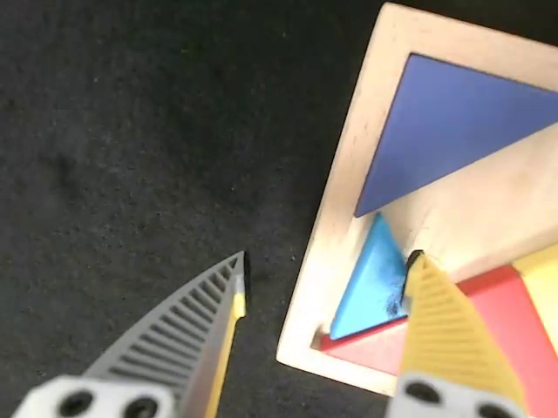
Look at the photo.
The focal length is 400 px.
Any light blue triangle in view?

yes

Quick one: depth of the point at (466, 335)?

3.5in

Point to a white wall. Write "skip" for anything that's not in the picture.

skip

